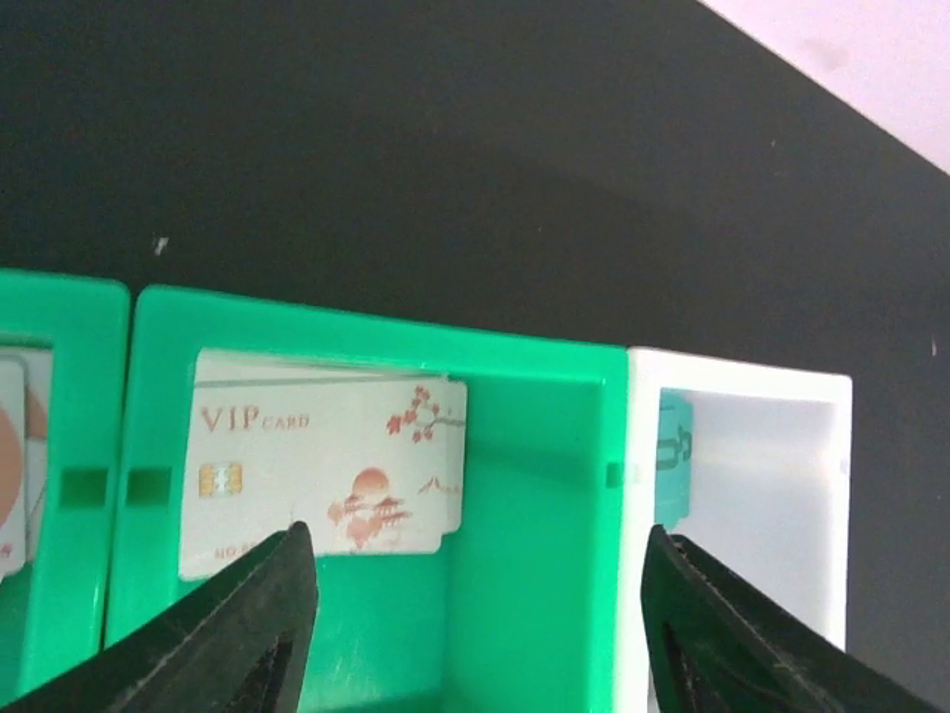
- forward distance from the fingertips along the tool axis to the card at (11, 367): 5.7 centimetres.
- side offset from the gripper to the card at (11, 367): 11.9 centimetres to the left.
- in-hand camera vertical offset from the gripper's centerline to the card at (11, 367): 0.7 centimetres up.
